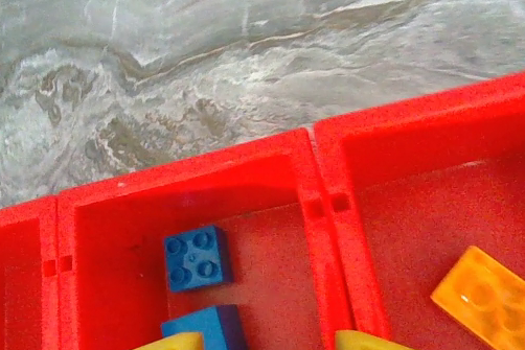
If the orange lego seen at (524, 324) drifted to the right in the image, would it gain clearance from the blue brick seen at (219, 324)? yes
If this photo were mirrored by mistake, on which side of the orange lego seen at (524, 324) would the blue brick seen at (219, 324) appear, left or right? right
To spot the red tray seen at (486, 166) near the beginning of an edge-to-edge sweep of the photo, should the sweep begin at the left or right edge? right
